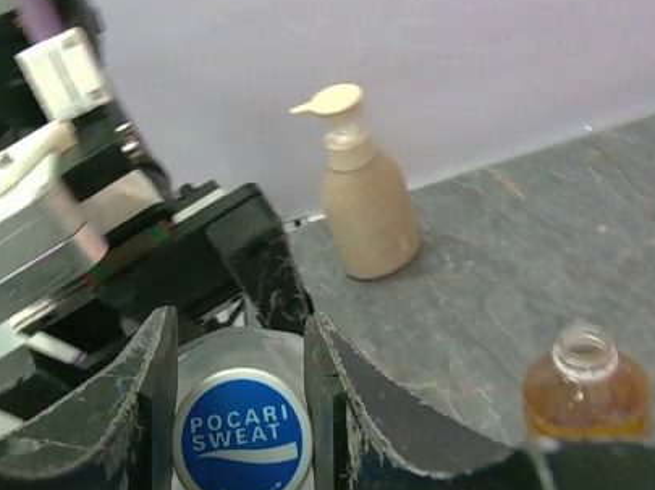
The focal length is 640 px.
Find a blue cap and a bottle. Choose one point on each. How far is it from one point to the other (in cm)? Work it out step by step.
Blue cap: pixel (243, 432), depth ≈ 11.9 cm
Bottle: pixel (369, 207), depth ≈ 61.4 cm
Offset in the image plane ≈ 13.7 cm
Depth offset = 61.4 - 11.9 = 49.5 cm
Distance = √(offset in the image plane² + depth offset²) = √(13.7² + 49.5²) = 51.4 cm
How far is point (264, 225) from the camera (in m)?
0.193
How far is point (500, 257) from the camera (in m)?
0.640
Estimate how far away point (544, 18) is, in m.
0.714
